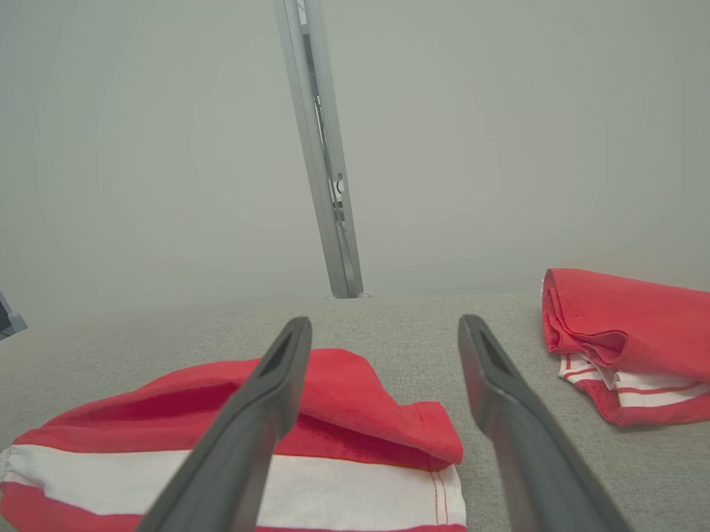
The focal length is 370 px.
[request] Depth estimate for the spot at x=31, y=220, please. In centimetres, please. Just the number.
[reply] 91.9
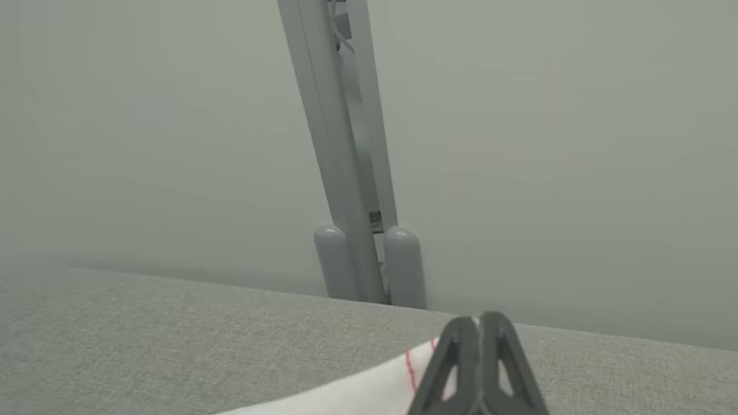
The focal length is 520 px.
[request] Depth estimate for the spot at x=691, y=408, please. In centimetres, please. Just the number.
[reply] 18.3
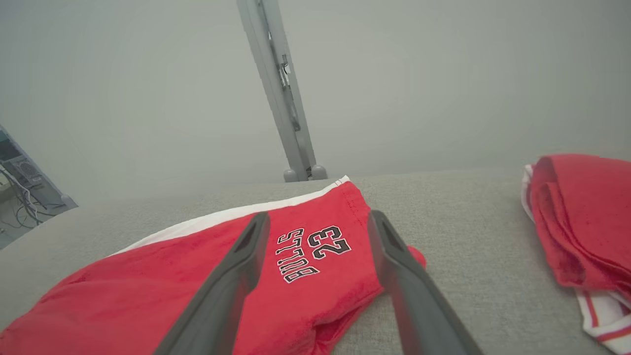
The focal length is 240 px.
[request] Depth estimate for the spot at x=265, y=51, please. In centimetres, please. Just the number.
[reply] 51.2
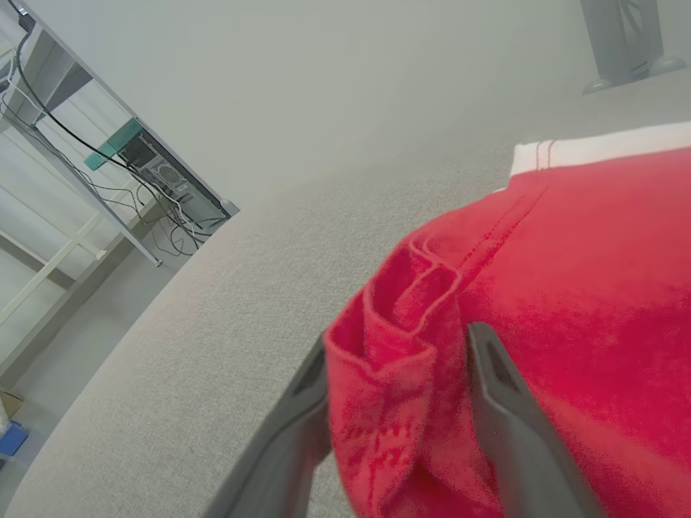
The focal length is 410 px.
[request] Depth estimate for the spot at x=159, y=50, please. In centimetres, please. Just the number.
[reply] 82.6
